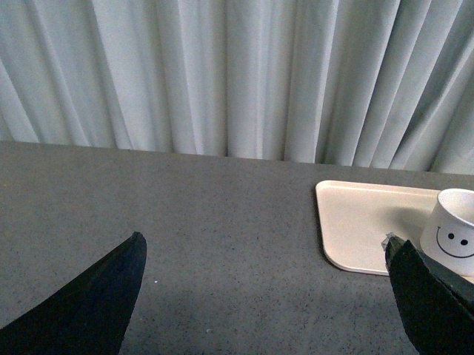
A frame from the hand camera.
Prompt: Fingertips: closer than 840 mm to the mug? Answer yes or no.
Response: Yes

